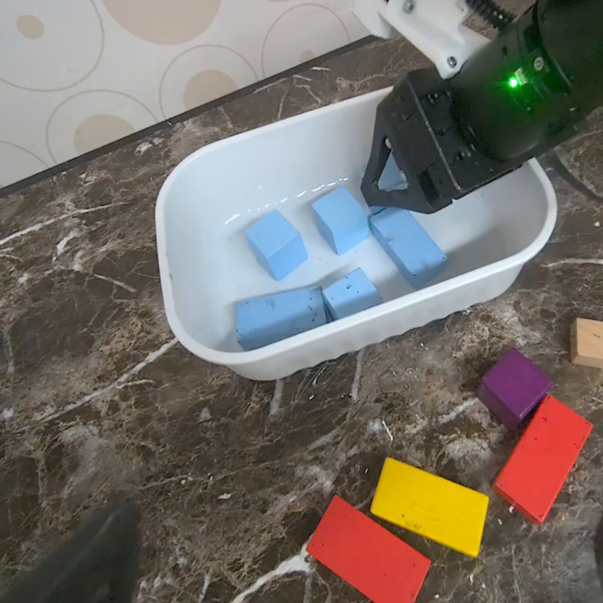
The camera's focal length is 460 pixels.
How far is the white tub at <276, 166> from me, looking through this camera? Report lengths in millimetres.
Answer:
346 mm.
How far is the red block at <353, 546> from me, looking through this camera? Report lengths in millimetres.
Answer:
241 mm.
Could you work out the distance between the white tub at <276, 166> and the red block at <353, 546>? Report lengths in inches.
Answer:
9.5 in.
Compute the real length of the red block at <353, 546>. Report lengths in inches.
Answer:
2.3 in.
